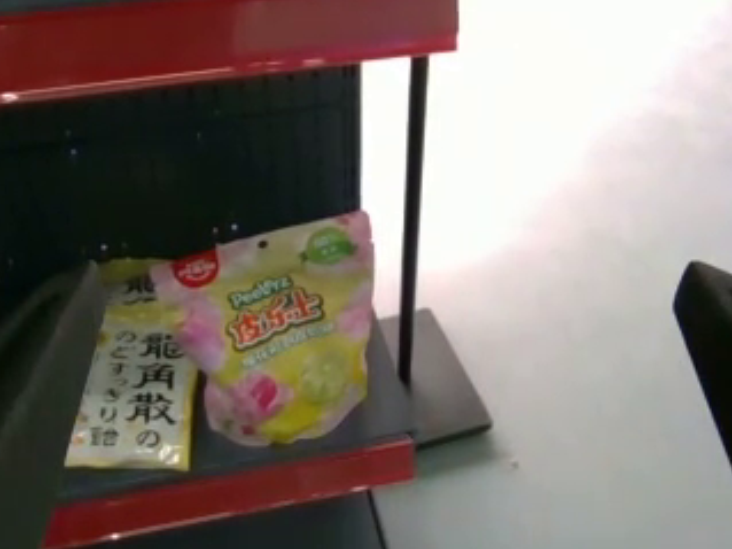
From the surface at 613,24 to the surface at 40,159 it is 207 cm.
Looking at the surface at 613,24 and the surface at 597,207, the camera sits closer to the surface at 597,207.
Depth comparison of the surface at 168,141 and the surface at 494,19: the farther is the surface at 494,19.
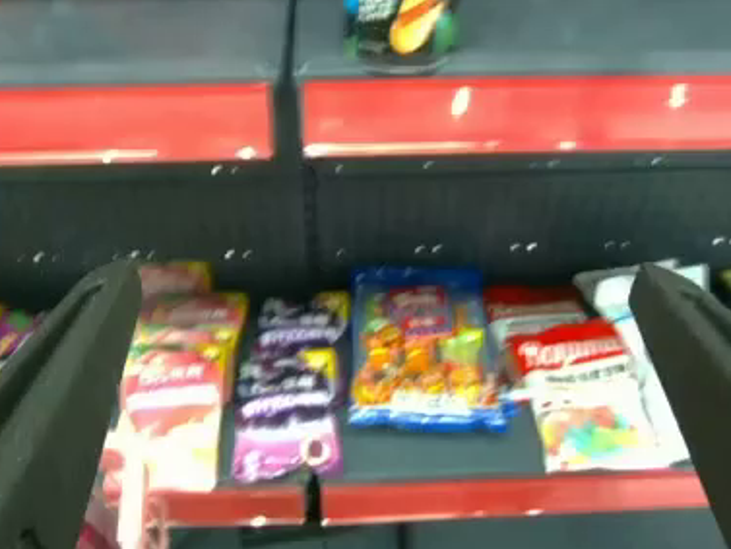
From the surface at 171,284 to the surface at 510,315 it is 43 cm.
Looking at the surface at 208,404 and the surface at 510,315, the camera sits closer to the surface at 208,404.
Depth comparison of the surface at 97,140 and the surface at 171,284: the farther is the surface at 171,284.
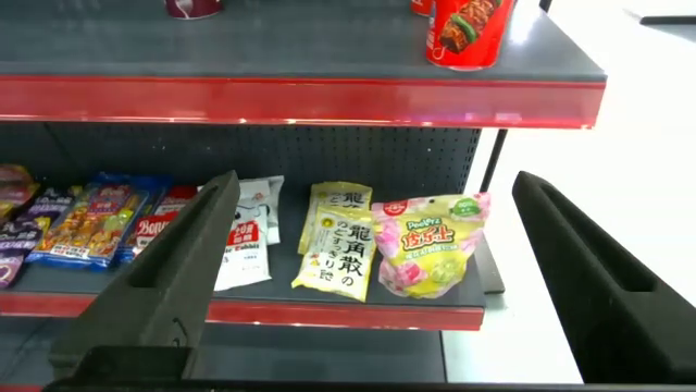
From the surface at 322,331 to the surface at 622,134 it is 181 cm.
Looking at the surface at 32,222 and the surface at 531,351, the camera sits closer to the surface at 32,222.
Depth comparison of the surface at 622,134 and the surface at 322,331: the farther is the surface at 622,134.
